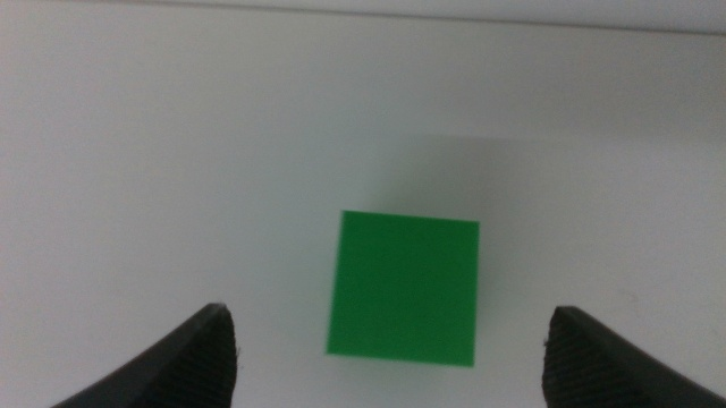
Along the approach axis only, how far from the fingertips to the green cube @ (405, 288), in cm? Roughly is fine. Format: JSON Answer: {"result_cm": 6}
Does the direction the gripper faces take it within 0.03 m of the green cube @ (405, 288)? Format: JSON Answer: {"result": true}
